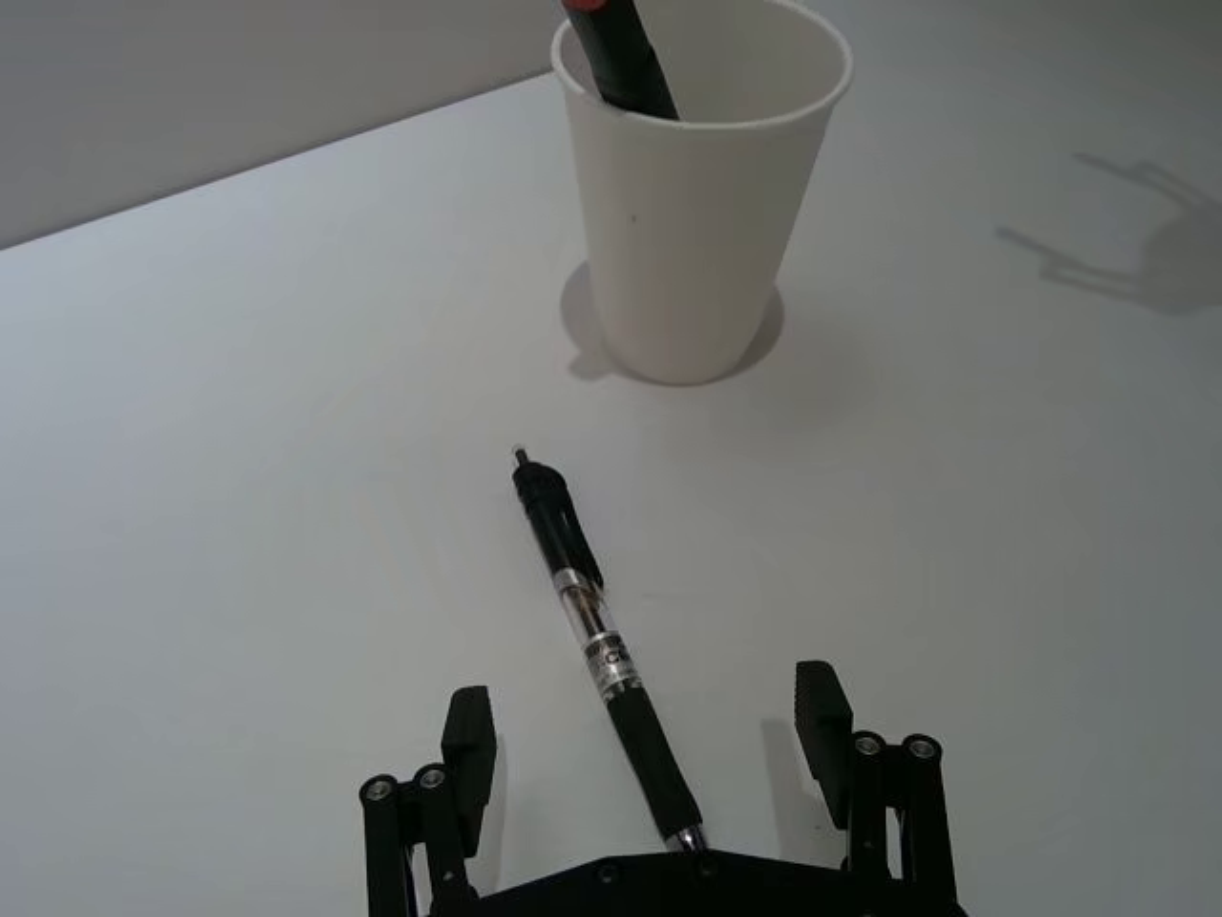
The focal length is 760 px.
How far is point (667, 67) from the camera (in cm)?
25.5
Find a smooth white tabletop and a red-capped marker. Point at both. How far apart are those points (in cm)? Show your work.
Smooth white tabletop: at (230, 478), depth ≈ 25.8 cm
Red-capped marker: at (623, 48), depth ≈ 18.3 cm
Difference in the image plane ≈ 17.3 cm
Depth difference = 25.8 − 18.3 = 7.5 cm
Straight-line distance = √(difference in the image plane² + depth difference²) = √(17.3² + 7.5²) = 18.9 cm
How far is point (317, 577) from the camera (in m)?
0.237
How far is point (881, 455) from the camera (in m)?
0.280
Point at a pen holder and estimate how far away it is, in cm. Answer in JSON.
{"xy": [697, 211], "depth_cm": 22.1}
